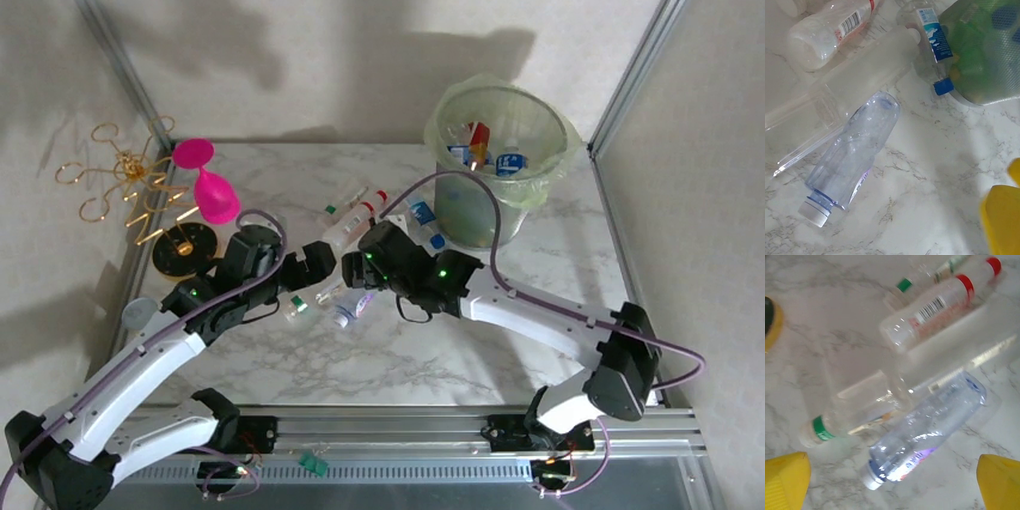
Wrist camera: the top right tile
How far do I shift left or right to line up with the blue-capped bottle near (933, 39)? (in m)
right: 0.101 m
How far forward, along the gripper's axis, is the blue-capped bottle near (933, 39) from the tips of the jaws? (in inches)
approx. 12.9 in
